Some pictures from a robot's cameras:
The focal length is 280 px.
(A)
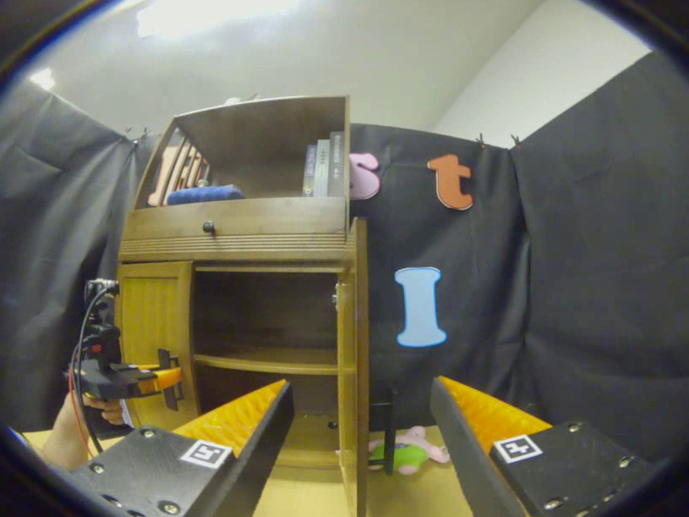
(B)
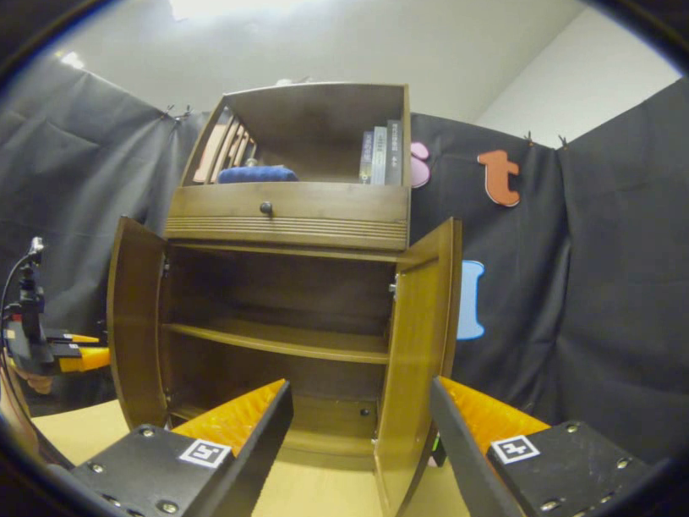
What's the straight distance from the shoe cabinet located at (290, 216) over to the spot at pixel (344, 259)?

approx. 0.142 m

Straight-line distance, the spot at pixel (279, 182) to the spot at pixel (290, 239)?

approx. 0.146 m

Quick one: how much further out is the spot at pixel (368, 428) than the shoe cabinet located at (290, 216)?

approx. 0.134 m

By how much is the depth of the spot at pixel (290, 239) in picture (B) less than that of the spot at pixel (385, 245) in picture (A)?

0.406 m

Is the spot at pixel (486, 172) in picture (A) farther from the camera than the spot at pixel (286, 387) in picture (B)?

yep

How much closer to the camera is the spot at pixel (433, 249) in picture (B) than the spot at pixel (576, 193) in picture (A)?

0.335 m

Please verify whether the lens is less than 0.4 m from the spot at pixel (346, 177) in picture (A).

nope

